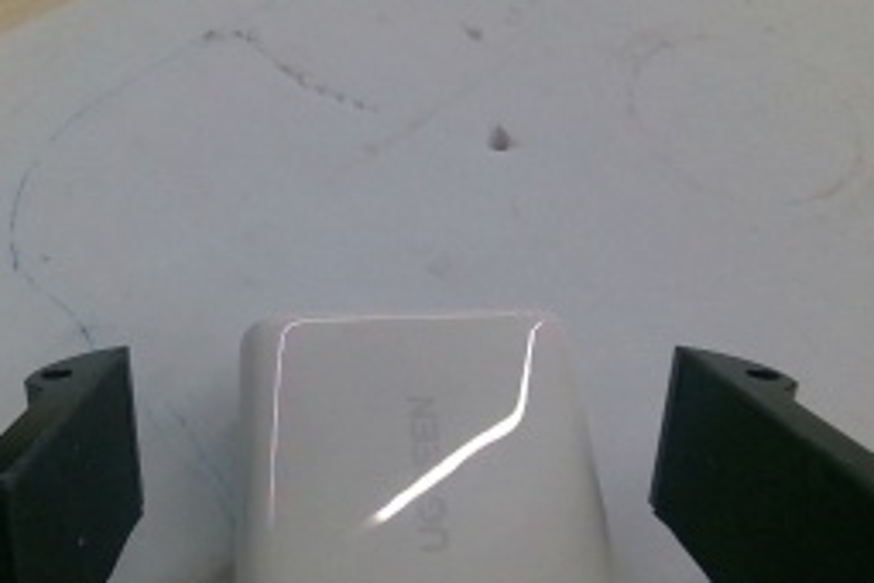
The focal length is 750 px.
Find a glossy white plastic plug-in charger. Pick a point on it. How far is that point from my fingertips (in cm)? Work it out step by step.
Where the fingertips would meet: at (396, 437), depth: about 11.4 cm
Glossy white plastic plug-in charger: at (426, 543), depth: about 8.7 cm
Ahead = object depth - fingertip depth = 8.7 - 11.4 = -2.7 cm
Right of the fingertips: about 0.1 cm
Down from the fingertips: about 1.1 cm
Distance = sqrt(ahead^2 + right^2 + down^2) = sqrt((-2.7)^2 + 0.1^2 + 1.1^2) = 2.9 cm
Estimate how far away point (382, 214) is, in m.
0.145
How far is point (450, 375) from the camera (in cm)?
9.8
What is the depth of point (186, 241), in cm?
14.1
